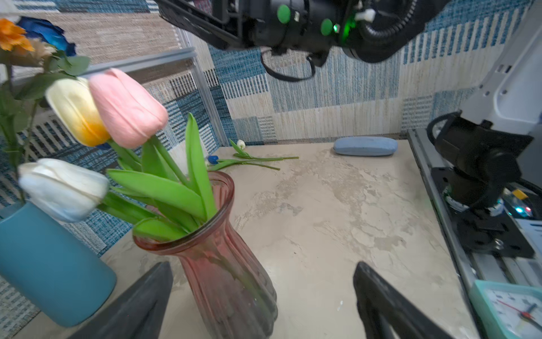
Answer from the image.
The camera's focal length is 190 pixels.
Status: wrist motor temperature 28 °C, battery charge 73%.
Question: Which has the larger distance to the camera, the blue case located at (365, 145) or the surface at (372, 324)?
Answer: the blue case located at (365, 145)

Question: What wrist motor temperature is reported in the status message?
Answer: 28 °C

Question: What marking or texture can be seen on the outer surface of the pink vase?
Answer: The vase has vertical ribs running along its sides.

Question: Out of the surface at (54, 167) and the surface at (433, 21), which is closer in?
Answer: the surface at (54, 167)

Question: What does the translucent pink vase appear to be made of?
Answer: Glass or clear plastic

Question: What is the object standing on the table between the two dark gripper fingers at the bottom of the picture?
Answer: It is a translucent reddish-pink vase holding artificial tulips.

